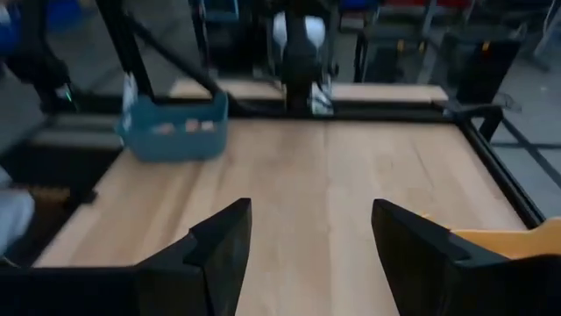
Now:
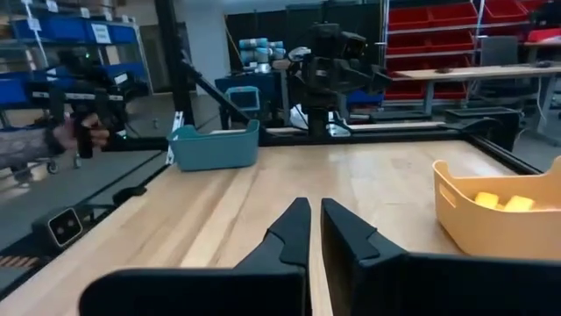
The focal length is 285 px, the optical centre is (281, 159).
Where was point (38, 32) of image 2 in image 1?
out of view
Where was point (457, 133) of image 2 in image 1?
[450, 118]
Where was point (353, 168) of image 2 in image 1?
[332, 167]
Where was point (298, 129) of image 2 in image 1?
[275, 92]
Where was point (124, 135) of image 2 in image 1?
[67, 96]
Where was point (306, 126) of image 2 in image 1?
[284, 95]
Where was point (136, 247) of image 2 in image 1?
hidden
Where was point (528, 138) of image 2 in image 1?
[521, 61]
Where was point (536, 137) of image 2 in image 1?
[529, 59]
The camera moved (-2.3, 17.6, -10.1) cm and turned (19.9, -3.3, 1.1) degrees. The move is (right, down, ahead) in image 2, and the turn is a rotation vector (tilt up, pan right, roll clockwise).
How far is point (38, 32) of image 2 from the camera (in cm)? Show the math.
In image 1: out of view, so can't triangulate
Depth by eye ≈ 289.9 cm
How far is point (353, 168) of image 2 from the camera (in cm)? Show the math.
In image 1: (332, 167)
Lens distortion: small
Corrected for the turn = (332, 167) rotated by (-19.9, 3.3, -1.1) degrees = (355, 271)
Shift in y = 271 - 168 = 103 px
Pixels from centre = 271 - 159 = 112 px
Depth = (focal length · move down - pixels from centre · move ahead) / shift = (285 · 17.6 - 112 · (-10.1)) / 103 = (5016 - (-1131.2)) / 103 = 6147.2 / 103 = 59.7 cm
